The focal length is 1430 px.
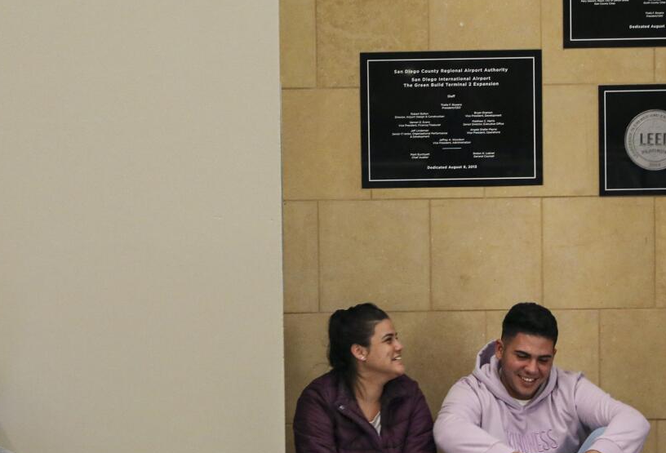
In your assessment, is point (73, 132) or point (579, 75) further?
point (579, 75)

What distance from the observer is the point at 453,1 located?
5.15m

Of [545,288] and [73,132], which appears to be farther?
[545,288]

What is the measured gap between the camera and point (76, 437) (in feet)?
14.3

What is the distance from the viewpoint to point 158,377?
4384 mm

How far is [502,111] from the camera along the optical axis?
17.0 ft

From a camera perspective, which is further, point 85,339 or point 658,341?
point 658,341

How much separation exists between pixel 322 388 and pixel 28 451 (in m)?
0.98

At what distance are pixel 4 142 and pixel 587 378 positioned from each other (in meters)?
2.18

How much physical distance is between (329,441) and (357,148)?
1104 mm

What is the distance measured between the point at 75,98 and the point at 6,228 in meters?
0.44

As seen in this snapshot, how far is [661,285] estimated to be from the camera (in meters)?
5.23

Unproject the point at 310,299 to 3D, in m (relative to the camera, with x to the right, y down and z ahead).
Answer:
(-0.08, 0.27, 5.20)

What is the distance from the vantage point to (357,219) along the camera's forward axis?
520 cm

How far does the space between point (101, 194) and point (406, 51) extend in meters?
1.37

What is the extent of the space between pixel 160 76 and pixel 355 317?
3.41 ft

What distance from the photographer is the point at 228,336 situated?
14.4 ft

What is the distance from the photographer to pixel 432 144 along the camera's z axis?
5.18m

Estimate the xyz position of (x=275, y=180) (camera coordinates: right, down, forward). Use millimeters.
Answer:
(-175, -139, 4358)

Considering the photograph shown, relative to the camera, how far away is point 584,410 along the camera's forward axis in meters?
4.77

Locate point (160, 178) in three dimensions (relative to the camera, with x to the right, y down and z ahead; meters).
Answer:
(-0.52, -0.15, 4.34)
